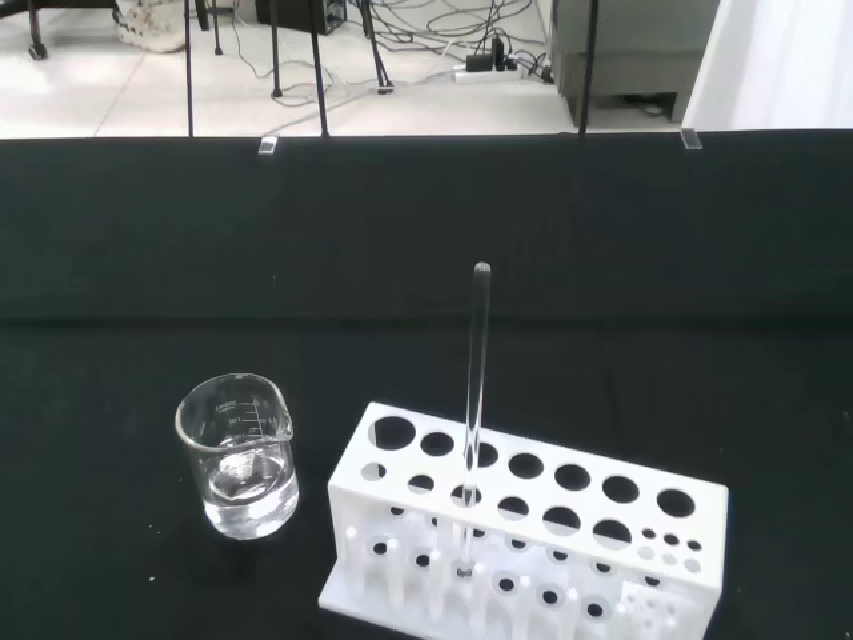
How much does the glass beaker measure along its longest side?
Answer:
Approximately 11.2 cm.
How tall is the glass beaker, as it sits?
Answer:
I'd say 9.7 cm.
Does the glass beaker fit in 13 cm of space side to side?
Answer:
Yes.
